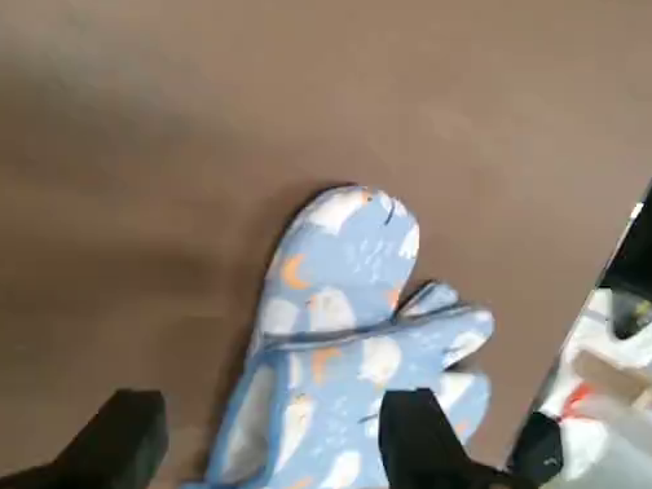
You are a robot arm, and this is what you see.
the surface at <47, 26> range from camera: 21 cm
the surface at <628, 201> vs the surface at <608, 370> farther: The surface at <608, 370>
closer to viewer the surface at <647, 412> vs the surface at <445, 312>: The surface at <445, 312>
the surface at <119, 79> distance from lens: 23 cm
